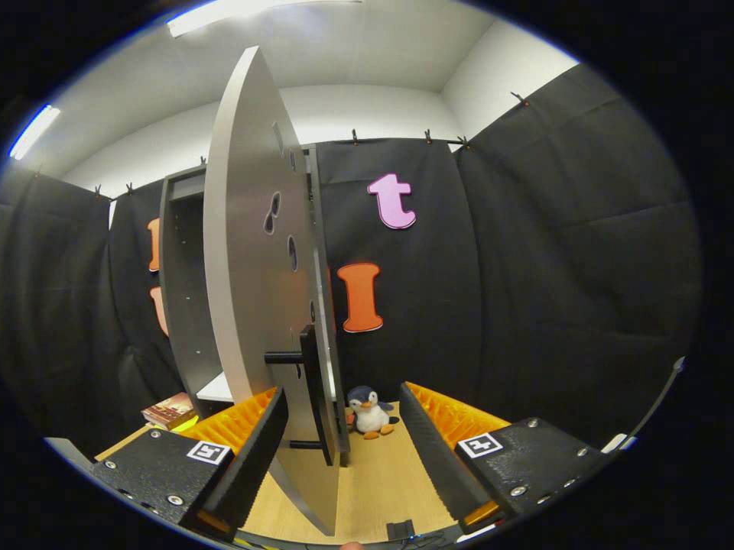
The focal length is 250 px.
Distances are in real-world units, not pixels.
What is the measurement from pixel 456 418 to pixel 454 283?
99.7 cm

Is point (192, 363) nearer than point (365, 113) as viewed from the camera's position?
Yes

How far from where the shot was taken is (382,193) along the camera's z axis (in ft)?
3.403

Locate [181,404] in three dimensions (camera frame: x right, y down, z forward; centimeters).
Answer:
(-69.0, 56.4, 62.7)

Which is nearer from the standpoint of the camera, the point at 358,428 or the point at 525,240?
the point at 358,428

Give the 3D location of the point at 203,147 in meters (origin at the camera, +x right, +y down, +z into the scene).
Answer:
(-0.862, -0.824, 0.982)

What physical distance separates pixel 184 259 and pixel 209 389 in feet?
1.268

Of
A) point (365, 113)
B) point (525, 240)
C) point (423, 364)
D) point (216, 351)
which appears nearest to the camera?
point (216, 351)

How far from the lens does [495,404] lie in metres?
0.902

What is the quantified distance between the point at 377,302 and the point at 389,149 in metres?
0.821

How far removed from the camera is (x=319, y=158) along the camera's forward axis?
1.028 m

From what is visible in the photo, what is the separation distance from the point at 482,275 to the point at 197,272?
1.097m

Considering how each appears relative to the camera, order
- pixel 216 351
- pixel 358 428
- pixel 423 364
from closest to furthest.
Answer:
1. pixel 216 351
2. pixel 358 428
3. pixel 423 364

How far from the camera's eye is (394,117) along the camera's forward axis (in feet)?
3.863

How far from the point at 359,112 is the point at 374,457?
1.800 m

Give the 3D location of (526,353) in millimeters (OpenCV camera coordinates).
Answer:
(641, 341, 800)

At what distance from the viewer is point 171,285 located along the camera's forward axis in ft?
1.442

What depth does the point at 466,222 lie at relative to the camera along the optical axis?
41.40 inches

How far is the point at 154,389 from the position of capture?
2.561ft

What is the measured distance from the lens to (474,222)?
107.5cm

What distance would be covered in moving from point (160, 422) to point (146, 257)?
87.2cm

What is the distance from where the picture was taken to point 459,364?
1015 mm
